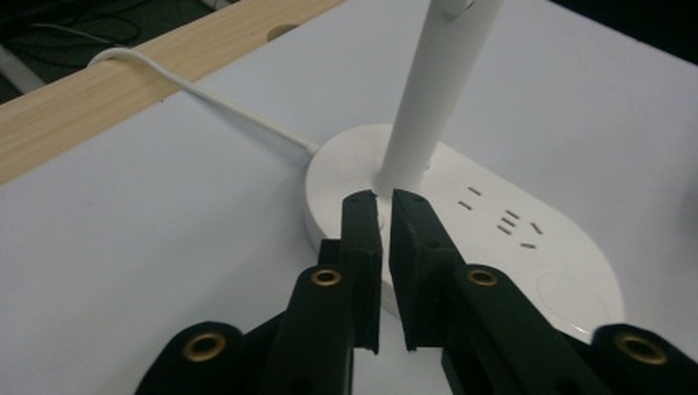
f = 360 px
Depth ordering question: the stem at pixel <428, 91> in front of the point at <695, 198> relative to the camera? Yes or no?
yes
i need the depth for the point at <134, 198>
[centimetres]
about 21.6 centimetres
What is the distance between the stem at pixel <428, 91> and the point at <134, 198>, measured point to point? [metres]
about 0.185 metres
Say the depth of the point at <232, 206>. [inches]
about 8.6 inches
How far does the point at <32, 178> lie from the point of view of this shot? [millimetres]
about 217 millimetres
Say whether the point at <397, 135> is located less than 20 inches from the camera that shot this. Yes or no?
yes
